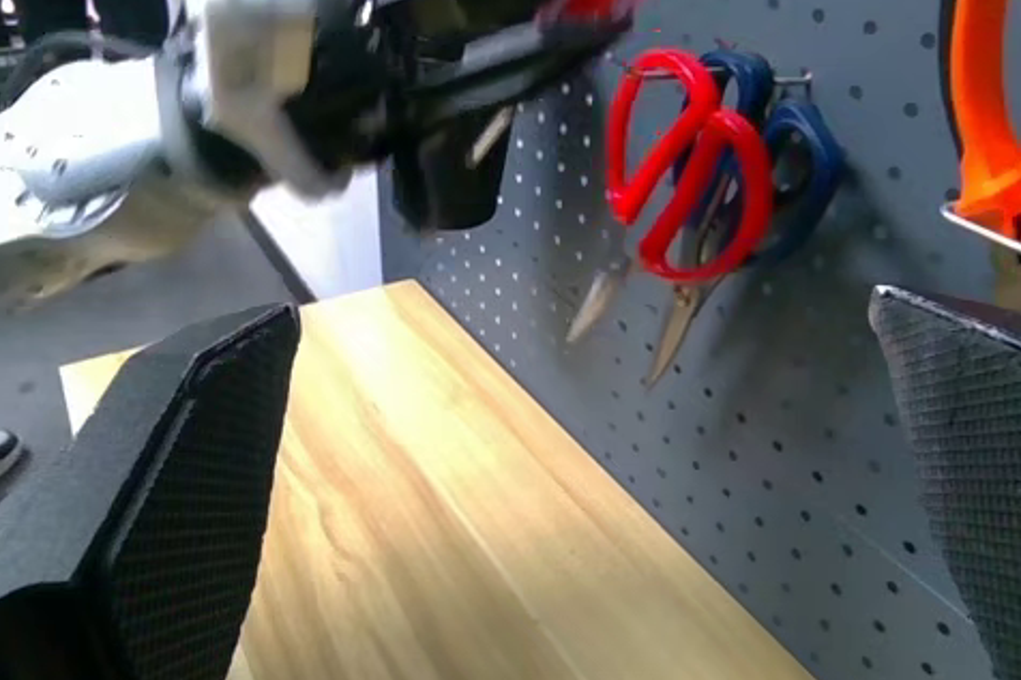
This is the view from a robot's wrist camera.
### If the centre marker had to be moved to sit on the red-handled scissors, should the marker go right or left?
right

### To spot the red-handled scissors near the end of an edge-to-edge sweep of the photo, should the sweep begin at the right or left edge?
left

